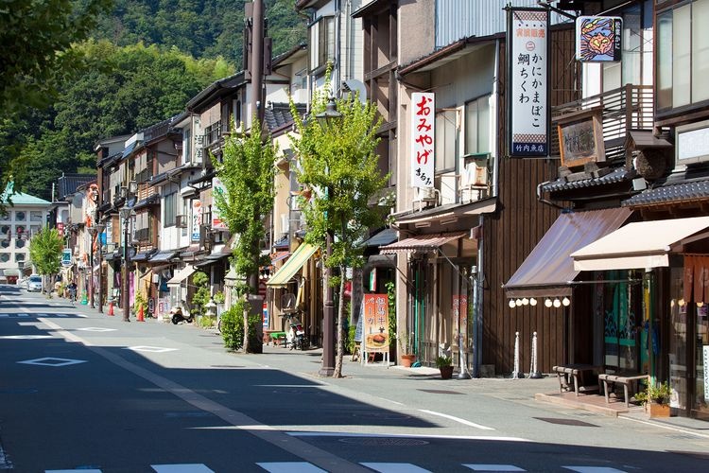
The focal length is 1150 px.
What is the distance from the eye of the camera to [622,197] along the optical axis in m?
21.6

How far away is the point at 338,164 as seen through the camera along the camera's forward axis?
1078 inches

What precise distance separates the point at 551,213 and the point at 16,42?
1904cm

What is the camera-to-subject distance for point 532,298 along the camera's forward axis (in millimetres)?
21594

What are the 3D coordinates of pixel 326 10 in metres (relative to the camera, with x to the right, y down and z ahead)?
(-1.05, -8.51, 43.47)

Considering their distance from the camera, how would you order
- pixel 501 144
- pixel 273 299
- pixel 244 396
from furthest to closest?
pixel 273 299 → pixel 501 144 → pixel 244 396

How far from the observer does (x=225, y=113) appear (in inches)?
2355

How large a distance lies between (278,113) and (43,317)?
2021cm

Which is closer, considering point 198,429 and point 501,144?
point 198,429

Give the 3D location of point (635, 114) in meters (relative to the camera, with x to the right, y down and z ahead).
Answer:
(5.14, -2.22, 21.03)

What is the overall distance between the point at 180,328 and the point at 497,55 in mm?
33276

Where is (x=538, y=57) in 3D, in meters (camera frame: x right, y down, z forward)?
(3.83, -3.73, 23.98)

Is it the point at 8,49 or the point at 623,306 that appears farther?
the point at 623,306

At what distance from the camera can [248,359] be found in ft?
108

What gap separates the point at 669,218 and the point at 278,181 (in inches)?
1196

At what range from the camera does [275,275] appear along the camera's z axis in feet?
137

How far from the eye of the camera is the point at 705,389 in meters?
18.1

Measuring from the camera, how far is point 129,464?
40.1ft

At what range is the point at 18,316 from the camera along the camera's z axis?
6362 centimetres

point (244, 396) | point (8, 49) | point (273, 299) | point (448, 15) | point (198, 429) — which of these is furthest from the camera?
point (273, 299)

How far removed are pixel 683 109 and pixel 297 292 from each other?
27509mm

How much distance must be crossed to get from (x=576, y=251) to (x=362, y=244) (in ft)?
30.8

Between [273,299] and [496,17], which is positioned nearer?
[496,17]
